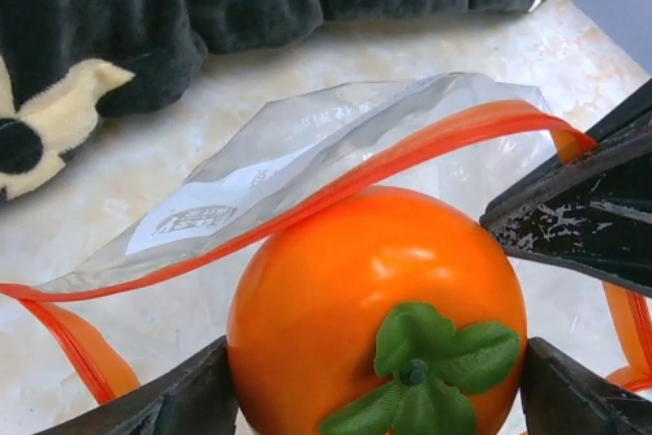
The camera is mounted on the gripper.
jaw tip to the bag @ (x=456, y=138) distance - 0.06 m
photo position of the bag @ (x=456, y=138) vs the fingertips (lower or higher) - higher
